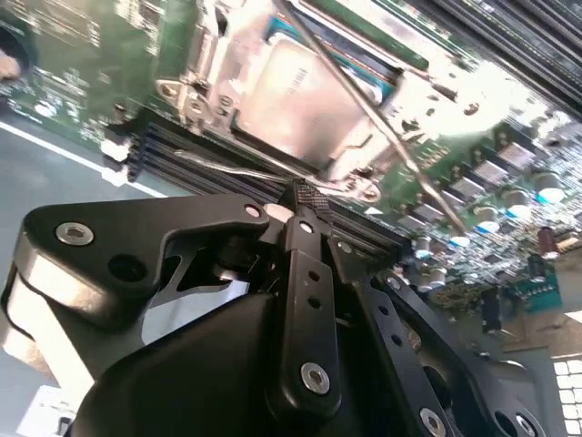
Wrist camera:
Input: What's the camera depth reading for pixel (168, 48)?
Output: ~12.4 cm
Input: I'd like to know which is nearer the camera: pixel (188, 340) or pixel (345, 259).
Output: pixel (188, 340)
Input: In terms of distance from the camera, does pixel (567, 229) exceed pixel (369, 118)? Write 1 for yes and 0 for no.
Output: 1
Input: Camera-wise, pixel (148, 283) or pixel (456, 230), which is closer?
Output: pixel (148, 283)
